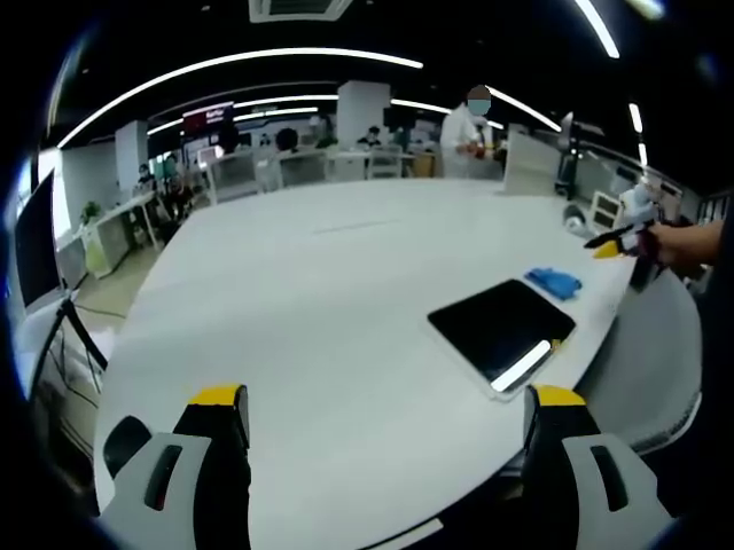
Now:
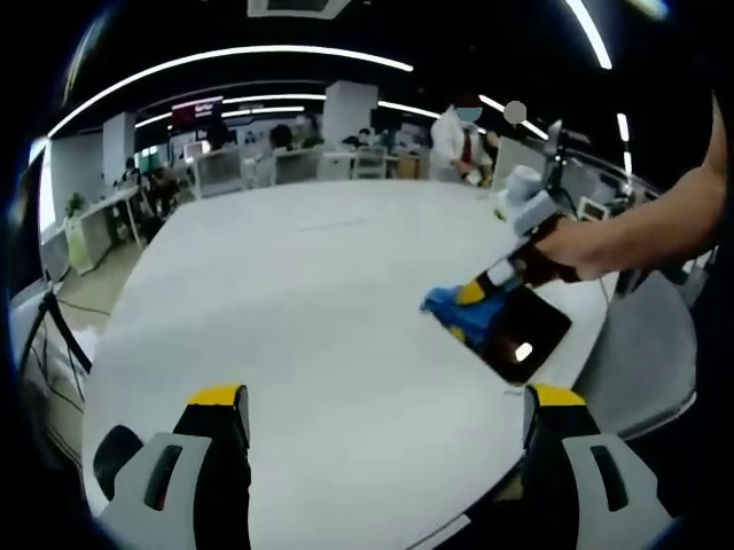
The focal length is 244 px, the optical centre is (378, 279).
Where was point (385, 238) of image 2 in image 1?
[394, 240]
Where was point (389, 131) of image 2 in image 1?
[404, 128]
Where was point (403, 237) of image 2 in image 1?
[412, 239]
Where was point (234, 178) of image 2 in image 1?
[249, 181]
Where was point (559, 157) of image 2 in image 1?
[574, 150]
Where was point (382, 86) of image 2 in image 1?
[394, 84]
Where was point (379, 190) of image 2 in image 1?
[391, 191]
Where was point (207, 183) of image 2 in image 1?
[222, 187]
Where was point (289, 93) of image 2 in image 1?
[301, 94]
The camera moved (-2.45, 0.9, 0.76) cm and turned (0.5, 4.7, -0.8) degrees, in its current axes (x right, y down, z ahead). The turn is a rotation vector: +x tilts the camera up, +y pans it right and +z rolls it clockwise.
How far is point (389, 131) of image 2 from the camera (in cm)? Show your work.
Same point in image 1: (404, 128)
Lens distortion: too large to triangulate
Depth by eye ≈ 394.5 cm
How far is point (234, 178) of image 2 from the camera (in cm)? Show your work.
Same point in image 1: (249, 181)
Lens distortion: too large to triangulate
Depth by eye ≈ 167.7 cm
